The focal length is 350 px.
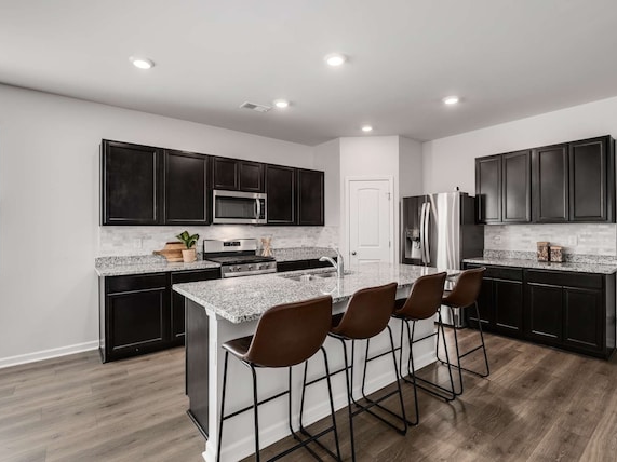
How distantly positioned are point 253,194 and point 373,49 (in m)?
2.59

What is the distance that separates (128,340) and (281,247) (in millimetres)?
2461

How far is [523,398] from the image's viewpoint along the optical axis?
2587 millimetres

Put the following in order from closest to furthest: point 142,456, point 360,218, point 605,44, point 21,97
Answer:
1. point 142,456
2. point 605,44
3. point 21,97
4. point 360,218

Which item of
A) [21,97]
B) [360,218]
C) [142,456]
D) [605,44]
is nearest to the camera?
[142,456]

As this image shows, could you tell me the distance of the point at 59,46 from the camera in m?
2.66

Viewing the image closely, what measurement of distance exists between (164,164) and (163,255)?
1072 millimetres

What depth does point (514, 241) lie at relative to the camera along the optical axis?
443 cm

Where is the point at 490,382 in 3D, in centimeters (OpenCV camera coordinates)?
(153, 128, 286)

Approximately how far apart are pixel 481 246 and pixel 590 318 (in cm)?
158

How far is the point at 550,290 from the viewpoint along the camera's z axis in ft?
11.7

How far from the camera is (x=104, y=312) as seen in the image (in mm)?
3470

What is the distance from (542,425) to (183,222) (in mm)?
3854

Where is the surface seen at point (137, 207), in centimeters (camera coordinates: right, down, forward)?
(-186, -26, 383)

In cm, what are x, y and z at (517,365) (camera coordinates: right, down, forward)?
(197, 127, 320)

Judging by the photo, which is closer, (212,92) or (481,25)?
(481,25)

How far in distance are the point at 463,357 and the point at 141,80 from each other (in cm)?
409

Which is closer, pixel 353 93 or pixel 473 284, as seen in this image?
pixel 473 284

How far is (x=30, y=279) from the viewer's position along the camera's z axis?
11.7ft

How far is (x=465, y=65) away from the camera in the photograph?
290 centimetres

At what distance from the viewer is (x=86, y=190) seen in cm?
384

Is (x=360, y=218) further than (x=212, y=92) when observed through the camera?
Yes

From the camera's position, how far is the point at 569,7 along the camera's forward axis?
213 cm
